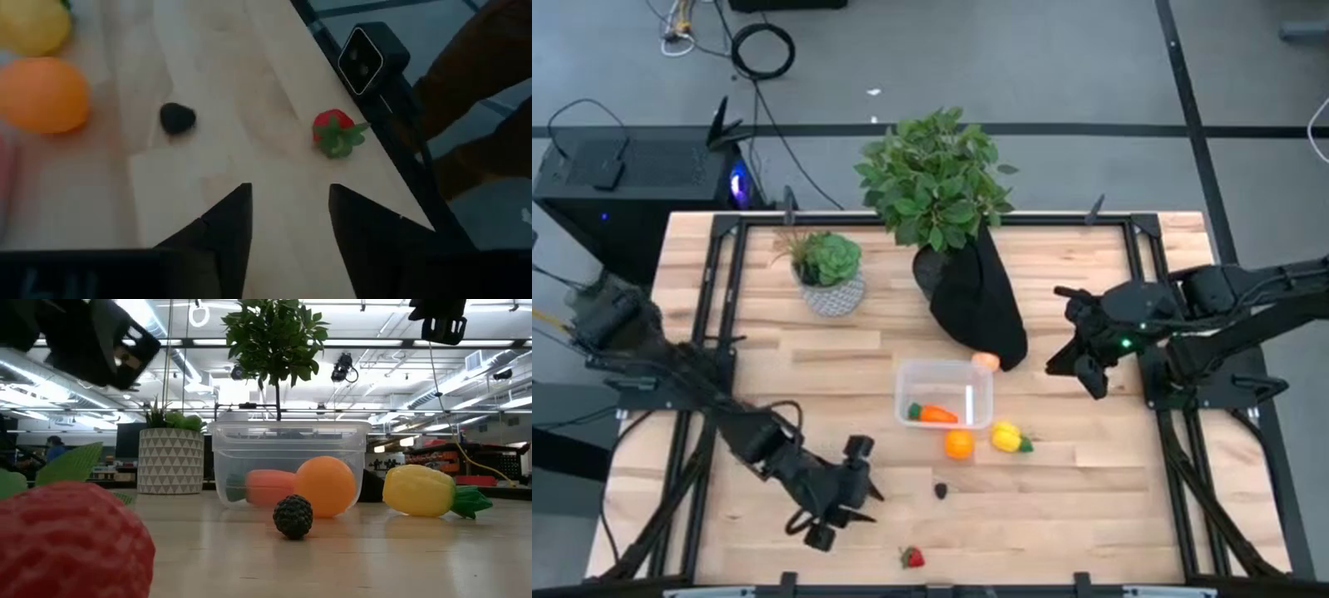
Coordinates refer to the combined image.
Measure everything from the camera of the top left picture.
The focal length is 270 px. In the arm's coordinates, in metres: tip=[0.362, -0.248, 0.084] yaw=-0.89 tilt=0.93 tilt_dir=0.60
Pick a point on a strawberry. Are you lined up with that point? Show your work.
Strawberry: pixel (333, 132)
Going straight down, the gripper lands at: (271, 246)
Offset right in the picture ~ 0.043 m
Offset up in the picture ~ 0.076 m
Picture right, in the arm's axes = (cos(yaw), sin(yaw)) = (cos(-0.89), sin(-0.89)) = (0.629, -0.777)
Picture up, in the arm's axes = (-sin(yaw), cos(yaw)) = (0.777, 0.629)
Move = offset right * picture right + offset up * picture up = 0.043 * (0.629, -0.777) + 0.076 * (0.777, 0.629) = (0.086, 0.014) m
New position = tip + move = (0.362, -0.248) + (0.086, 0.014) = (0.448, -0.234) m
Distance to move = sqrt(0.086**2 + 0.014**2) = 0.087 m
Lined up (within 0.02 m)? 0.087 >= 0.02, so no
